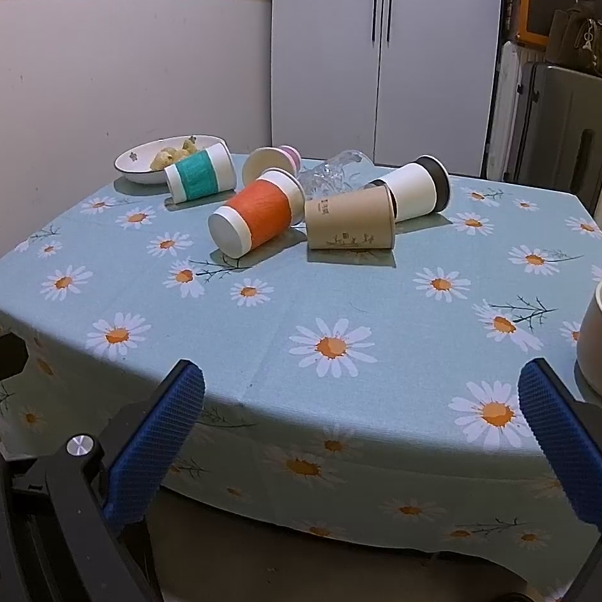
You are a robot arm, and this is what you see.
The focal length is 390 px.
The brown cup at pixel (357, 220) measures 0.057 m across.
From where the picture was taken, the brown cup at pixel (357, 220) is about 0.387 m away.
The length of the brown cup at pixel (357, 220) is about 0.087 m.
